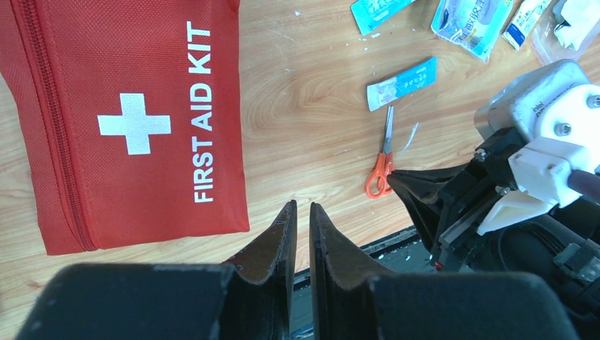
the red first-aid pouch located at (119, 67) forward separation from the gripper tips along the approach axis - 0.062 meters
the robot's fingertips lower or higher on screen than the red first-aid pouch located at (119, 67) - lower
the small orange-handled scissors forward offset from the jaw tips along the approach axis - 0.117 meters
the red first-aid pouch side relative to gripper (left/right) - left
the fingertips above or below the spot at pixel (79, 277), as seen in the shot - above
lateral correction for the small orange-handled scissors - right
